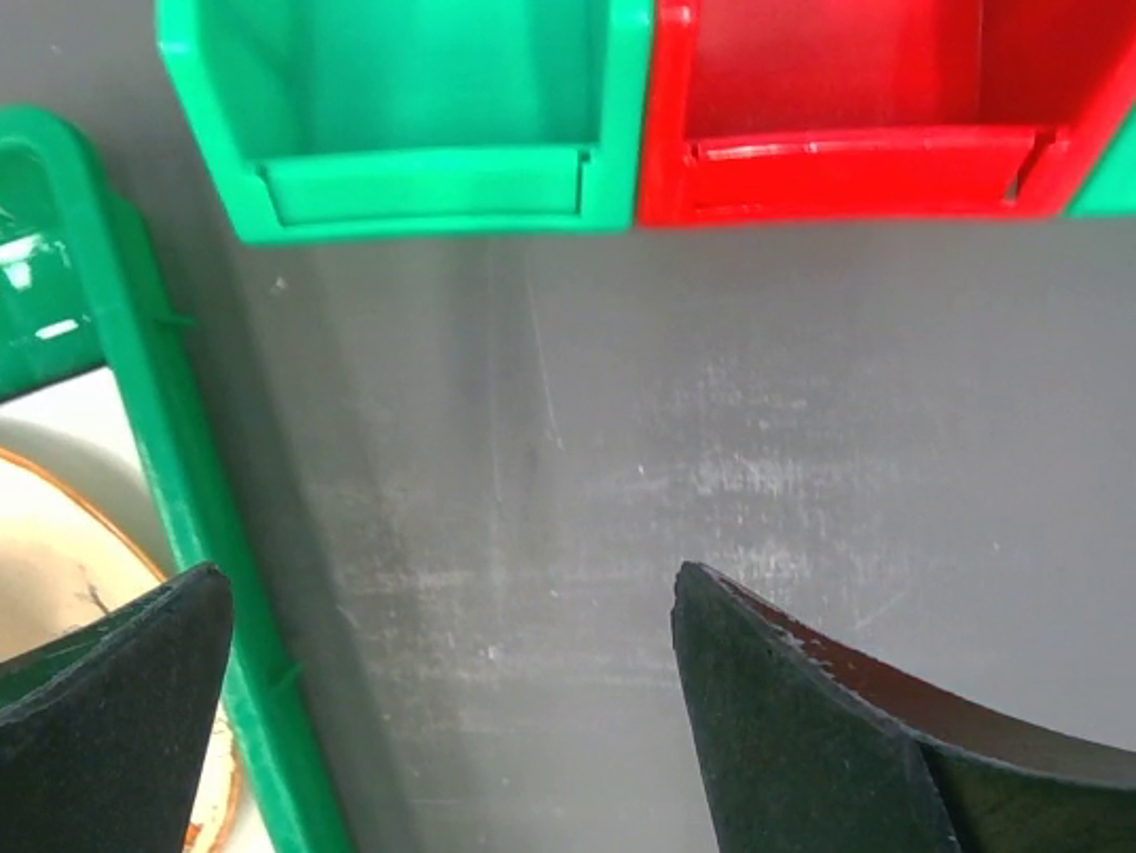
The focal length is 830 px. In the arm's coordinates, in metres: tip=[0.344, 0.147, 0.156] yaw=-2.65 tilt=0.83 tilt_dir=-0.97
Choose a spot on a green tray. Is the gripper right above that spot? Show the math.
Green tray: at (371, 94)
Going straight down, the gripper lands at: (502, 508)
Offset right in the picture ≈ -0.045 m
Offset up in the picture ≈ 0.139 m
Picture right, in the arm's axes = (cos(yaw), sin(yaw)) = (cos(-2.65), sin(-2.65)) = (-0.882, -0.472)
Picture up, in the arm's axes = (-sin(yaw), cos(yaw)) = (0.472, -0.882)
Move = offset right · picture right + offset up · picture up = -0.045 · (-0.882, -0.472) + 0.139 · (0.472, -0.882) = (0.105, -0.101) m
New position = tip + move = (0.344, 0.147) + (0.105, -0.101) = (0.449, 0.046) m
Length of the move = √(0.105² + (-0.101)²) = 0.146 m
Lined up (within 0.02 m)? 0.146 ≥ 0.02, so no
